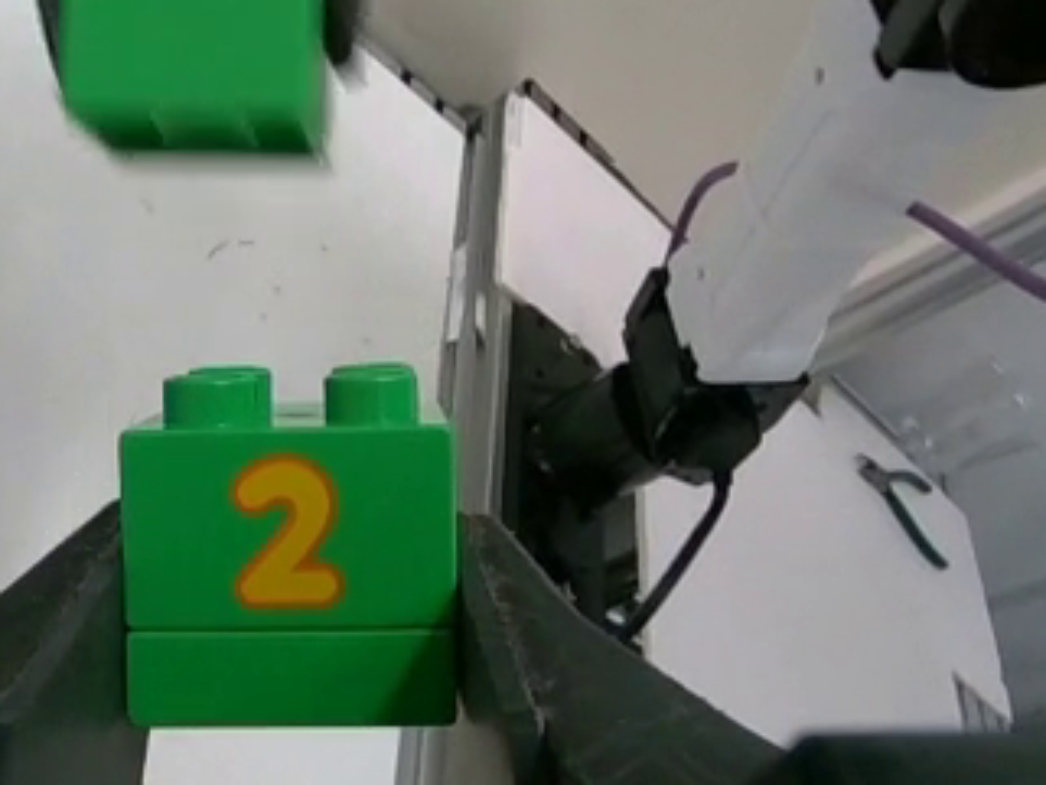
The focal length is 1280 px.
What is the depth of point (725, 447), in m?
0.602
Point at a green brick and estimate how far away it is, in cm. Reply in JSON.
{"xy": [223, 477], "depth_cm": 12.2}
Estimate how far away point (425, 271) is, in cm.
70.4
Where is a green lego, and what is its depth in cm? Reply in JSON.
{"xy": [187, 57], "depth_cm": 15.9}
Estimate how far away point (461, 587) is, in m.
0.123
